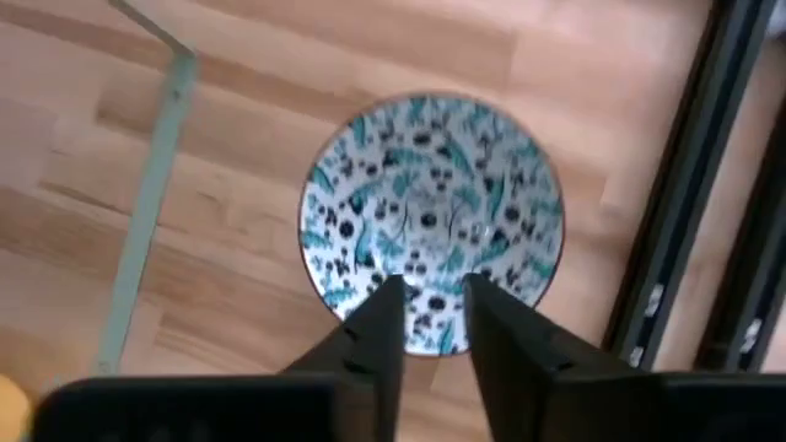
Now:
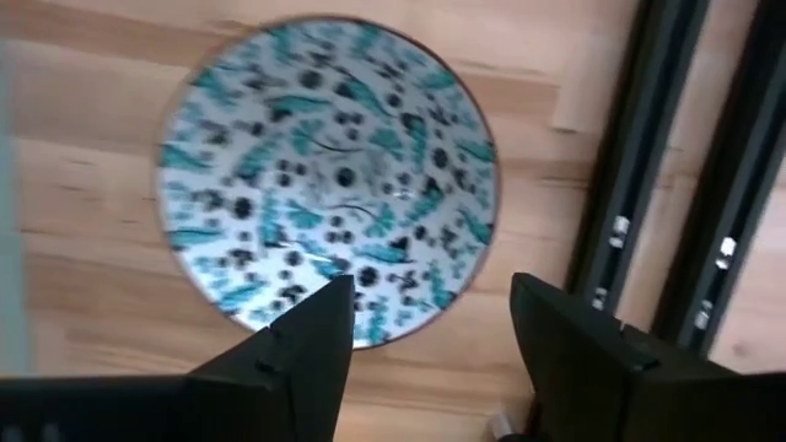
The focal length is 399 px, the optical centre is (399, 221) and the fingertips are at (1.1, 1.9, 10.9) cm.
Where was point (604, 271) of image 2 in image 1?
[640, 333]
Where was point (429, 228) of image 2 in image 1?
[494, 268]
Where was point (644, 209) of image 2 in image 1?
[678, 282]
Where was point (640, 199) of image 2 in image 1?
[675, 272]
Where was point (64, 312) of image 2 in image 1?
[165, 298]
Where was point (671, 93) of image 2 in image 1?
[701, 192]
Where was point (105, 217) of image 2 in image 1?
[224, 224]
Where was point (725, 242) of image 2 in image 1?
[751, 322]
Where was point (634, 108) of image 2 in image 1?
[670, 199]
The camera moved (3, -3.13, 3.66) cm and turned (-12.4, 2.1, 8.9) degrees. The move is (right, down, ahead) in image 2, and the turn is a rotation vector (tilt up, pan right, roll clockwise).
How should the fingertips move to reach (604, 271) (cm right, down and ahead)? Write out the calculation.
Same point in image 1: (640, 333)
Lens distortion: small
With the camera's turn undone = (640, 333) rotated by (12.4, -2.1, -8.9) degrees = (622, 208)
Parallax in y = 208 - 271 = -63 px
Pixels from centre = 208 - 221 = -13 px
Depth = (focal length × move down - pixels from centre × move ahead) / parallax = (399 × (-3.13) - (-13) × 3.66) / (-63) = (-1248.87 - (-47.58)) / (-63) = -1201.29 / (-63) = 19.1 cm
Right of the camera = (x - centre x) × depth / focal length = (604 - 399) × 19.1 / 399 = 9.8 cm
Down from the camera = (y - centre y) × depth / focal length = (271 - 221) × 19.1 / 399 = 2.4 cm
From the fingertips = (right, down, depth) - fingertips = (9.8, 2.4, 19.1) - (1.1, 1.9, 10.9) = (8.7, 0.5, 8.2) cm
Between the fingers? no
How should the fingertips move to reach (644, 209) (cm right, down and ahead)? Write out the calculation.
Same point in image 1: (678, 282)
Lens distortion: small
With the camera's turn undone = (678, 282) rotated by (12.4, -2.1, -8.9) degrees = (657, 153)
Parallax in y = 153 - 209 = -56 px
Pixels from centre = 153 - 221 = -68 px
Depth = (focal length × move down - pixels from centre × move ahead) / parallax = (399 × (-3.13) - (-68) × 3.66) / (-56) = (-1248.87 - (-248.88)) / (-56) = -999.99 / (-56) = 17.9 cm
Right of the camera = (x - centre x) × depth / focal length = (644 - 399) × 17.9 / 399 = 11.0 cm
Down from the camera = (y - centre y) × depth / focal length = (209 - 221) × 17.9 / 399 = -0.5 cm
From the fingertips = (right, down, depth) - fingertips = (11.0, -0.5, 17.9) - (1.1, 1.9, 10.9) = (9.9, -2.4, 7.0) cm
Between the fingers? no
